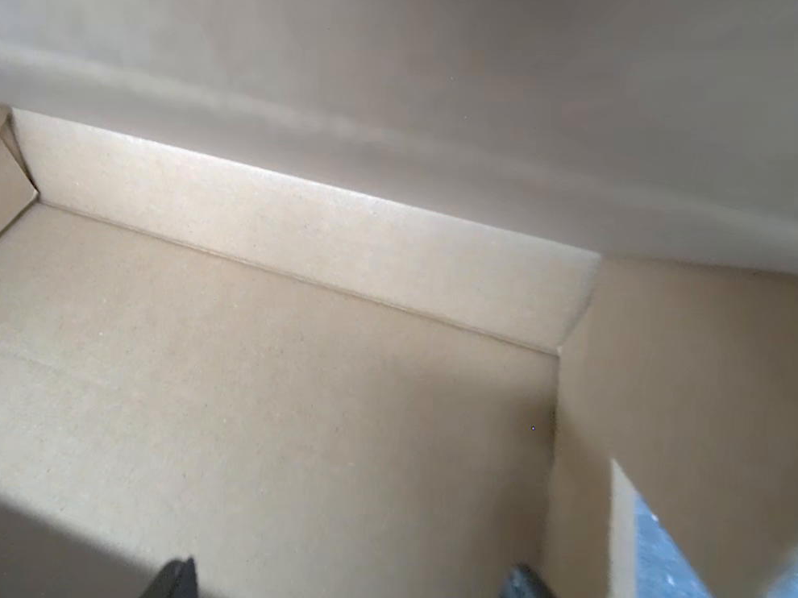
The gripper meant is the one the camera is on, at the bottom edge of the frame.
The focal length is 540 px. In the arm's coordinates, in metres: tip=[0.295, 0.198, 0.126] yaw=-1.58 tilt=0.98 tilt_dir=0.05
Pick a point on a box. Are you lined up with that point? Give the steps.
Box: pixel (104, 354)
Spot straight below the gripper: (369, 594)
Gap right in the image ≈ -0.115 m
Gap up in the image ≈ 0.087 m
Image right, in the arm's axes = (cos(yaw), sin(yaw)) = (cos(-1.58), sin(-1.58)) = (-0.009, -1.000)
Image up, in the arm's axes = (-sin(yaw), cos(yaw)) = (1.000, -0.009)
Move = gap right × image right + gap up × image up = -0.115 × (-0.009, -1.000) + 0.087 × (1.000, -0.009) = (0.088, 0.114) m
New position = tip + move = (0.295, 0.198) + (0.088, 0.114) = (0.383, 0.312) m
Length of the move = √(0.088² + 0.114²) = 0.144 m
Lined up (within 0.02 m)? 0.144 ≥ 0.02, so no
